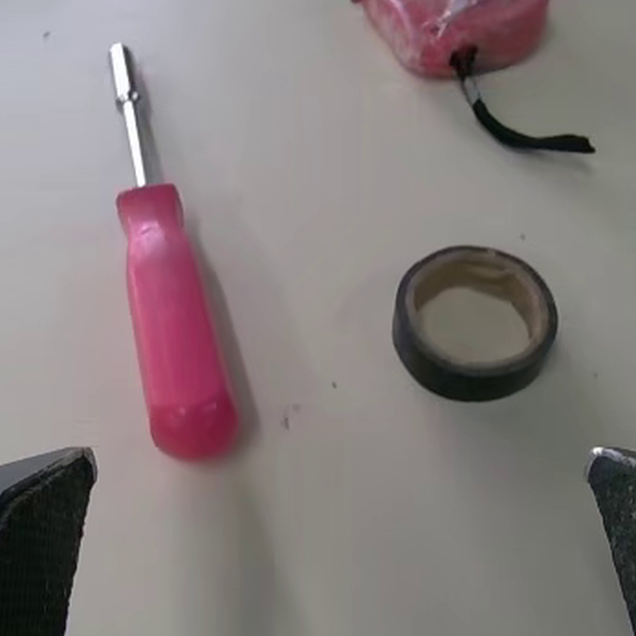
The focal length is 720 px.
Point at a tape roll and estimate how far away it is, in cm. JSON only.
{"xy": [484, 270], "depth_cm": 19.1}
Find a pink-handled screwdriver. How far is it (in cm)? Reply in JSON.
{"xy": [184, 372], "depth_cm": 16.2}
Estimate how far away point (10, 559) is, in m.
0.072
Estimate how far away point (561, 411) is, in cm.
17.5
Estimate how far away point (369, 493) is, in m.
0.166
